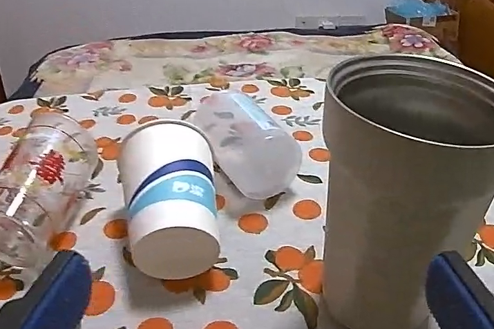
Question: What does the white paper cup located at (165, 164) measure across? Give it in cm.
Answer: 5.4 cm

Question: Estimate the camera's range to the white paper cup located at (165, 164). Give it in cm.
Answer: 25.0 cm

